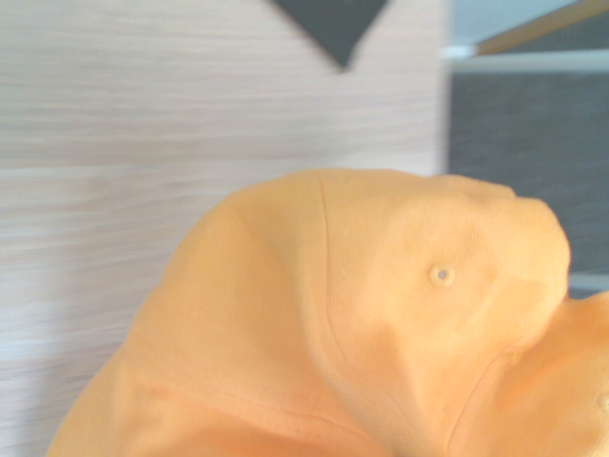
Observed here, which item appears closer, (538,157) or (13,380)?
(13,380)

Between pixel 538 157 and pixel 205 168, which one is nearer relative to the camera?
pixel 205 168

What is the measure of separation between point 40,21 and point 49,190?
0.273 feet

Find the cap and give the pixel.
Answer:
[343, 333]

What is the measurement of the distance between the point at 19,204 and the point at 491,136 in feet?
3.674

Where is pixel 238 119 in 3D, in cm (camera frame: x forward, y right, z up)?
(32.7, -3.8, 5.9)

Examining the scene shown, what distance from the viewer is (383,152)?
14.29 inches

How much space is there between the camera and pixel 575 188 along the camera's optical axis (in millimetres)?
1357

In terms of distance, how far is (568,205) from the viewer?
1357mm

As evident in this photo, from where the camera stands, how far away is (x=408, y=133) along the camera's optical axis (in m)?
0.369

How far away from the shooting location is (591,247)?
139.4 centimetres

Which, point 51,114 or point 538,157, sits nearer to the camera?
point 51,114

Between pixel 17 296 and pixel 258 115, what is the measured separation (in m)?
0.158

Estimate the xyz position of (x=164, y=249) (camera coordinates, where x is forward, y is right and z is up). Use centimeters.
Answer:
(31.4, -7.7, -1.4)

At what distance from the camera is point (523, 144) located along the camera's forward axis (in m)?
1.286

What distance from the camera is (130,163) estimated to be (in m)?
0.307

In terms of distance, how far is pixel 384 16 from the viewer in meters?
0.354

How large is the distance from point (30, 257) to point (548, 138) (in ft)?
4.078
